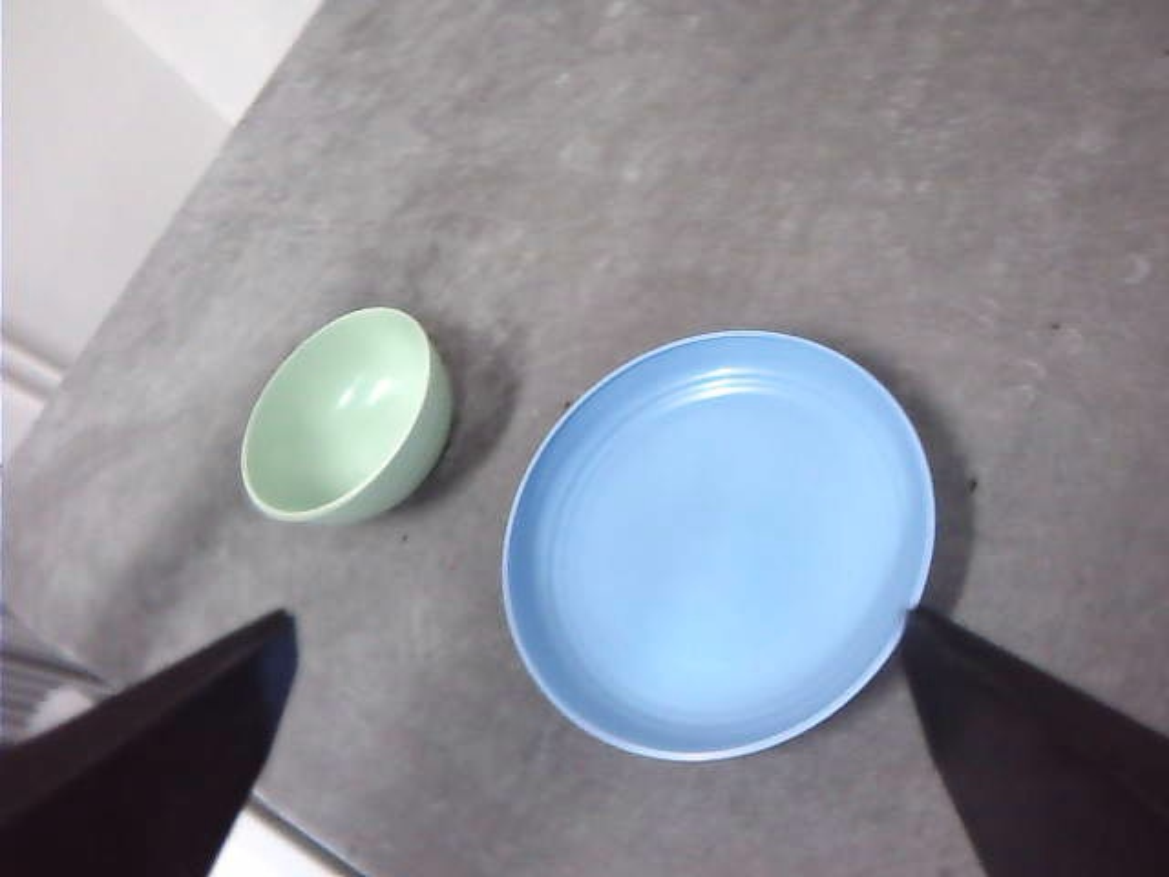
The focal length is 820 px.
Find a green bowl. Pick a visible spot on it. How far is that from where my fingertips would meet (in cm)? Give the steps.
Where the fingertips would meet: pixel (605, 634), depth ≈ 12.3 cm
Green bowl: pixel (349, 413), depth ≈ 54.4 cm
Forward = object depth - fingertip depth = 54.4 - 12.3 = 42.1 cm
Right of the fingertips ≈ -16.5 cm
Down from the fingertips ≈ -4.4 cm
Distance = √(forward² + right² + down²) = √(42.1² + (-16.5)² + (-4.4)²) = 45.4 cm
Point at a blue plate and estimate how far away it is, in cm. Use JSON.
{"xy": [716, 541], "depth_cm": 37.8}
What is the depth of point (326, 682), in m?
0.447
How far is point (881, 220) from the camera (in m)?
0.422
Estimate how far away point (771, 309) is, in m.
0.428
